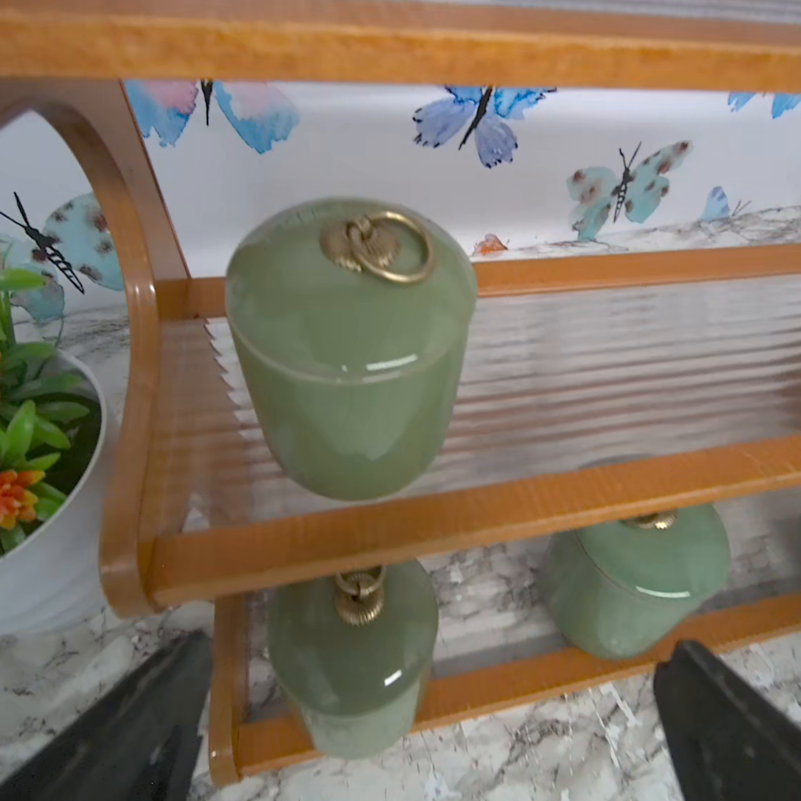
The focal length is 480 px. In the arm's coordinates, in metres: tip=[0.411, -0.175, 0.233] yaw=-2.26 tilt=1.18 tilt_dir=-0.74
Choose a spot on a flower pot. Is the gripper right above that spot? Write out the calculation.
Flower pot: at (21, 586)
Going straight down, the gripper lands at: (387, 761)
Error right in the picture ~ -0.168 m
Error up in the picture ~ 0.052 m
Picture right, in the arm's axes = (cos(yaw), sin(yaw)) = (cos(-2.26), sin(-2.26)) = (-0.636, -0.772)
Picture up, in the arm's axes = (-sin(yaw), cos(yaw)) = (0.772, -0.636)
Move = error right * picture right + error up * picture up = -0.168 * (-0.636, -0.772) + 0.052 * (0.772, -0.636) = (0.147, 0.097) m
New position = tip + move = (0.411, -0.175) + (0.147, 0.097) = (0.558, -0.078) m
Length of the move = sqrt(0.147**2 + 0.097**2) = 0.176 m
Lined up (within 0.02 m)? 0.176 >= 0.02, so no
